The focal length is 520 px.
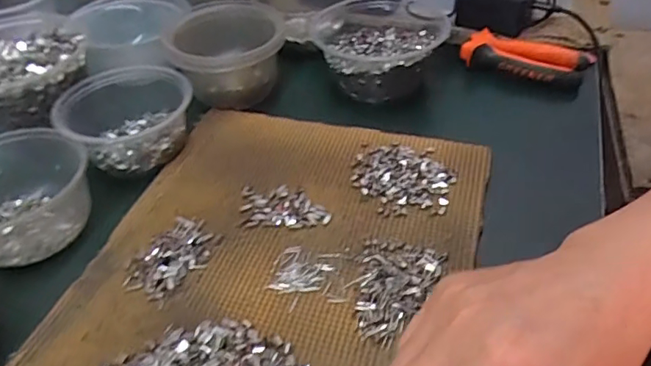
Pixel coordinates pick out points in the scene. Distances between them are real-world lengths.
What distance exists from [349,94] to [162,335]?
296 mm

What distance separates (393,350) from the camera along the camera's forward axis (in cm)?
31.0

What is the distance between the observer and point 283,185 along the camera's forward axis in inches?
16.43

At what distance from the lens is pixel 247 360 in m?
0.30

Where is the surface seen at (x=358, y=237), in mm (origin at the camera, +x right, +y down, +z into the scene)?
(24, 39, 375)

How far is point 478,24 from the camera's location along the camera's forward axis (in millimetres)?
616

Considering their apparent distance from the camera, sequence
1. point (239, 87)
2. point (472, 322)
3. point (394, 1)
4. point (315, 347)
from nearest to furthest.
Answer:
point (472, 322)
point (315, 347)
point (239, 87)
point (394, 1)

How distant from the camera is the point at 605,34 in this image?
0.58 metres

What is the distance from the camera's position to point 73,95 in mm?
451

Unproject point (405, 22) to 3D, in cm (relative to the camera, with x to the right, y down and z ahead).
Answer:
(9.0, -18.1, 58.3)

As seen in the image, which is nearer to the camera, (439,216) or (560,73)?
(439,216)

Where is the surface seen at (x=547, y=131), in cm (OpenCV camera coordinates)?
(22.6, -5.3, 52.6)

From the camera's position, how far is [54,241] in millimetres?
392

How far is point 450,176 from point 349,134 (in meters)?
0.10

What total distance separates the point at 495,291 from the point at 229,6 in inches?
16.57

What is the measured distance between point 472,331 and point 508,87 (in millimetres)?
380

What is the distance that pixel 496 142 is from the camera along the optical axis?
1.789 feet

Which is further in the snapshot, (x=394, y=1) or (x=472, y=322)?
(x=394, y=1)

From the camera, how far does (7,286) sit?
1.198ft

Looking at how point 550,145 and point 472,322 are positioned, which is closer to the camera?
point 472,322

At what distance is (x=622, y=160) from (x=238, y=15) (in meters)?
0.39

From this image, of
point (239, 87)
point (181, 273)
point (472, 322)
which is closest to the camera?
point (472, 322)

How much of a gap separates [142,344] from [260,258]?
0.310 feet
